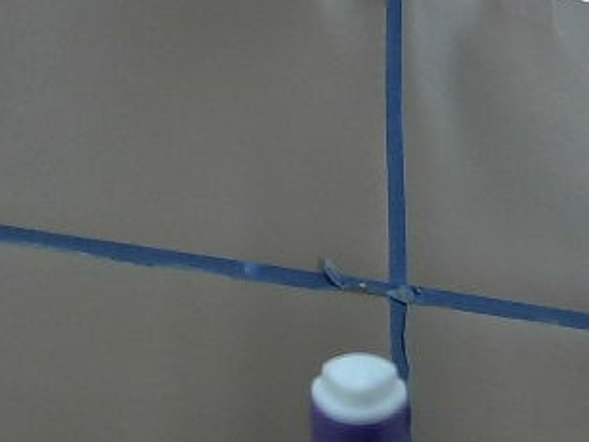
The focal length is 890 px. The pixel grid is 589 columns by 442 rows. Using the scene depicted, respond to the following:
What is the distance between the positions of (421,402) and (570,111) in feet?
0.744

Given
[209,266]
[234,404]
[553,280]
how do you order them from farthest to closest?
[553,280] > [209,266] > [234,404]

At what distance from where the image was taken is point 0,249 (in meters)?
0.388

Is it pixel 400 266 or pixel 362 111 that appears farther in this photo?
pixel 362 111

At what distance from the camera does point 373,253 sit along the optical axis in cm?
45.4

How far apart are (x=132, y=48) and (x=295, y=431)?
211mm

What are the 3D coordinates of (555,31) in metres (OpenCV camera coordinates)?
(0.169, -0.123, 0.577)

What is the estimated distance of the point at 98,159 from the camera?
0.423 m

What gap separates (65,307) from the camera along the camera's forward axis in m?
0.386

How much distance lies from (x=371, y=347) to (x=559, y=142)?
194 mm

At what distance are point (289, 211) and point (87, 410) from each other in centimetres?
14.2

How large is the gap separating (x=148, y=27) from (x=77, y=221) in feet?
0.397

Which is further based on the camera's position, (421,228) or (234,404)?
(421,228)

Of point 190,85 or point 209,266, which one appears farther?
point 190,85

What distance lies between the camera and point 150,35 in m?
0.466

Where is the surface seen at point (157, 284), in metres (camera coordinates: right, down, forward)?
(-0.063, 0.029, 0.405)

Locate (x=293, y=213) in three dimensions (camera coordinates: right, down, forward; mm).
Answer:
(-1, -4, 448)

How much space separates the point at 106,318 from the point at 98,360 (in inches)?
0.77

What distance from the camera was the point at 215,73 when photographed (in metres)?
0.469

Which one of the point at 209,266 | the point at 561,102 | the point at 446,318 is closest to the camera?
the point at 209,266

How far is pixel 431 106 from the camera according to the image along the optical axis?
0.512 meters

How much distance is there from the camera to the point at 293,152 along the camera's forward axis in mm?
465

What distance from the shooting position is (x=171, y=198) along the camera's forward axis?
1.404ft
